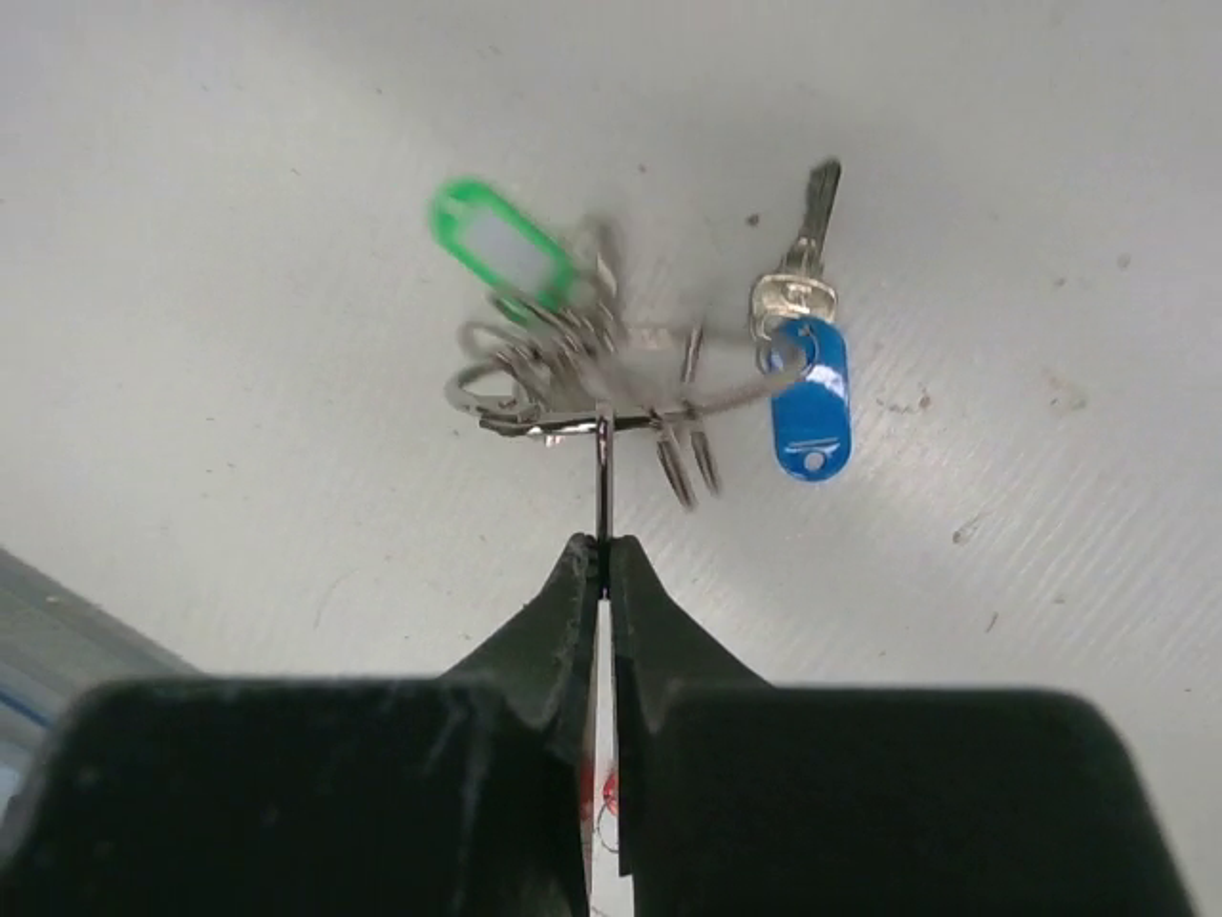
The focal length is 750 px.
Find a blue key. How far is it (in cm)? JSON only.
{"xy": [812, 430], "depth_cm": 21.8}
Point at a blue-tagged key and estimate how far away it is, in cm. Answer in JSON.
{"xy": [791, 297], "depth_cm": 21.4}
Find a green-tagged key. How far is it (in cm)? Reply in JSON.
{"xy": [478, 224], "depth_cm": 22.3}
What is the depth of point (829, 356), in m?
0.212
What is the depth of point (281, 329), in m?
0.239
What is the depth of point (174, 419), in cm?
25.1
